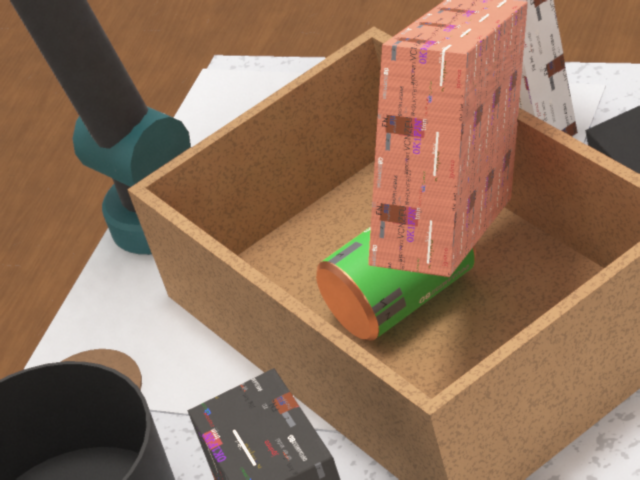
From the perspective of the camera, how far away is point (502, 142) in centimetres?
152.7

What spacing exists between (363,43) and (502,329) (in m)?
0.285

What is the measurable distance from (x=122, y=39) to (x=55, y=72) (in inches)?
58.94

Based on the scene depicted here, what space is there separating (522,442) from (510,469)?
0.022m

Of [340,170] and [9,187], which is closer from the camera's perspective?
[340,170]

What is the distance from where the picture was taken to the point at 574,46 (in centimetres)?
283.9

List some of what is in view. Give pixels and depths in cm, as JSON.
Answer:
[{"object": "box", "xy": [446, 133], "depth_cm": 137.2}]

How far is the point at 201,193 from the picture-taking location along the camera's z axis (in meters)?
1.656

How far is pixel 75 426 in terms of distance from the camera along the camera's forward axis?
1.568m

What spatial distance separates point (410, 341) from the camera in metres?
1.587

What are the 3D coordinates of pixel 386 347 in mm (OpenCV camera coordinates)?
(52, 84, 1588)

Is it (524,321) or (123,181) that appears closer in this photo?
(524,321)

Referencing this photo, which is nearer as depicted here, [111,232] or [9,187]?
[111,232]

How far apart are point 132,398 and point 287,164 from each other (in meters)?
0.289

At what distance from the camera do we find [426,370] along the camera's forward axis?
5.116ft

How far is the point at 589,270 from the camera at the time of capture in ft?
5.252

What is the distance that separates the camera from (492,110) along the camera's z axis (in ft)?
4.823

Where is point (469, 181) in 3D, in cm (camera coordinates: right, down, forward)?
(10.5, -4.1, 142.2)
